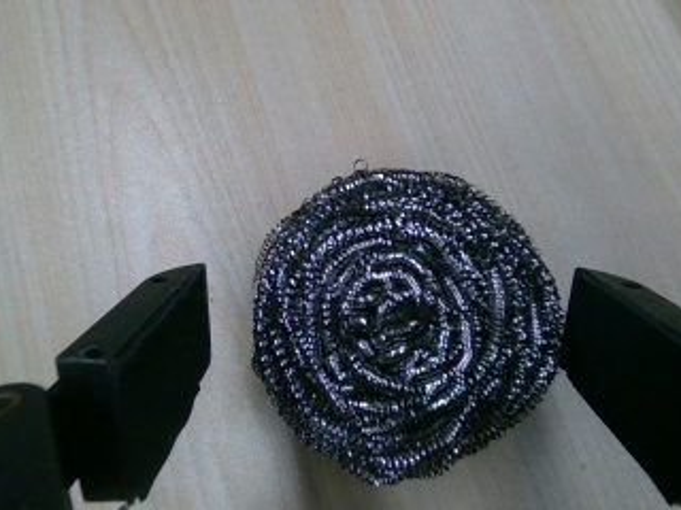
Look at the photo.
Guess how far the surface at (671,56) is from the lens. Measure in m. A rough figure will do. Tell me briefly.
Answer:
The estimated depth of the surface at (671,56) from the camera is 0.12 meters.
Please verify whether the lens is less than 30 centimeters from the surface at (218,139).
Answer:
Yes
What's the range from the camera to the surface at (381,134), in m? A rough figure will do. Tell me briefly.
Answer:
In this image, the depth of the surface at (381,134) is roughly 0.12 meters.
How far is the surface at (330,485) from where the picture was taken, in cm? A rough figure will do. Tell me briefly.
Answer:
Looking through the camera, the surface at (330,485) is about 11 centimeters away.
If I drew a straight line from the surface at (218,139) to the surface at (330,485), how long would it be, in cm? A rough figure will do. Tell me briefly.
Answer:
Straight-line distance, the surface at (218,139) to the surface at (330,485): 10 centimeters.
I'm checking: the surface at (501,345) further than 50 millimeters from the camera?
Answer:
Yes
